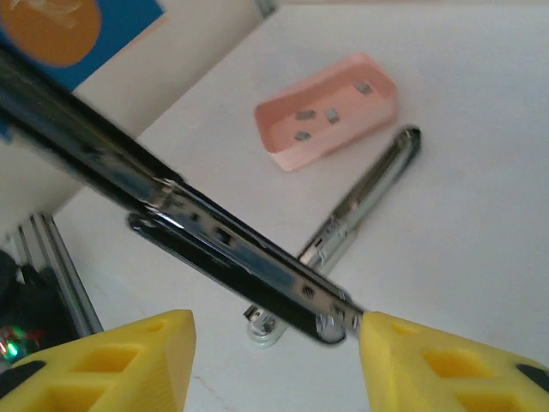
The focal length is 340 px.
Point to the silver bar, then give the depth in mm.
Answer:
(364, 202), 352 mm

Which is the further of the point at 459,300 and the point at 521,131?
the point at 521,131

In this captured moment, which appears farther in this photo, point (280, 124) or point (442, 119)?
point (280, 124)

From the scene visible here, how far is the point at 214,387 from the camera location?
0.325 metres

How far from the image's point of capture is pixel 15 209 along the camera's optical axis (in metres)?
0.684

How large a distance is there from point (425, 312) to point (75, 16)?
750 mm

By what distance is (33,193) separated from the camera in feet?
2.271

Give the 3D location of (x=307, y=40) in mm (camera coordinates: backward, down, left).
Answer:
(-652, -321, -68)

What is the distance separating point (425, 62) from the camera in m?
0.474

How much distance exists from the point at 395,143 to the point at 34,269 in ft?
1.969

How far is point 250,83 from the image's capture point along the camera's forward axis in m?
0.648

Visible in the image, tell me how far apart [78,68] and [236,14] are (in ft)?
1.290

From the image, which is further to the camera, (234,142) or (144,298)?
(234,142)

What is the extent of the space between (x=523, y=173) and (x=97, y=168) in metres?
0.365

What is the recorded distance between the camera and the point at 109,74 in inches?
27.49

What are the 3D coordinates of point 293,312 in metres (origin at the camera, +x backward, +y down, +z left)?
(-0.184, 0.058, -0.011)

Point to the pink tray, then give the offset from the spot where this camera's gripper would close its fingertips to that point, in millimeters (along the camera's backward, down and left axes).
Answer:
(292, 153), offset (-332, -100, -23)

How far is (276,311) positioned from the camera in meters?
0.181

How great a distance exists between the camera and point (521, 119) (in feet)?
1.169
